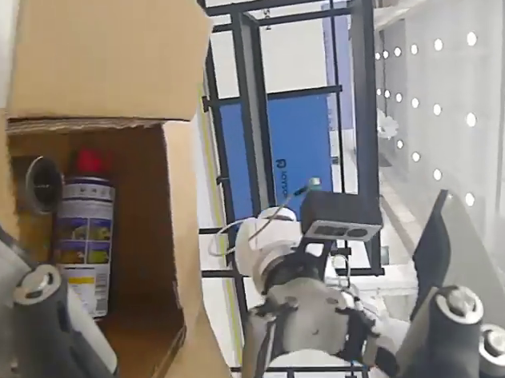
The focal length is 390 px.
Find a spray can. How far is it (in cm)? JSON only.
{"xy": [83, 237], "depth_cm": 41.6}
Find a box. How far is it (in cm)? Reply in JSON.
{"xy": [111, 41], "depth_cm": 21.9}
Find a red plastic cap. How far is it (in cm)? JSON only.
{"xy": [94, 164], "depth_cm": 45.7}
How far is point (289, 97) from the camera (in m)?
3.08
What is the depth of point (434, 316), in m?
0.08
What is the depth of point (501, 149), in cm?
570.6
